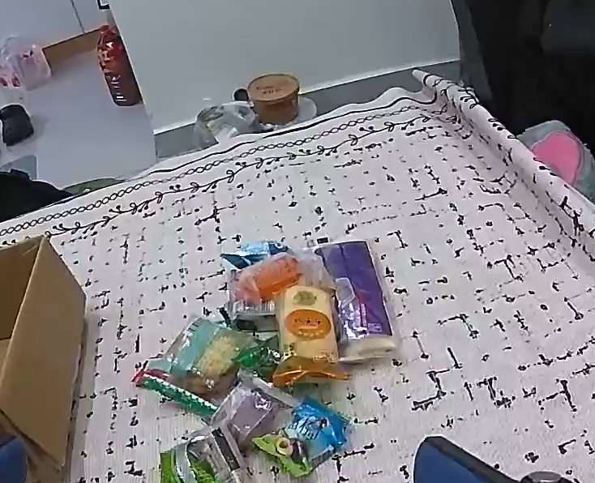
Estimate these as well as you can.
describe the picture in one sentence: A pile of colorful packaged snacks sits on a white cloth with a black pattern, with a cardboard box at the left and a few items by the wall behind.
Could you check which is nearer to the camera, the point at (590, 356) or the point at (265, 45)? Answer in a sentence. The point at (590, 356) is closest.
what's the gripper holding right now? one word Nothing
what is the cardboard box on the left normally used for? It's normally used for storing or shipping items.
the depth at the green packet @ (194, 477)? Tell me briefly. 36.2 centimetres from the camera.
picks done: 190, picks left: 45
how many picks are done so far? 190 picks are done so far.
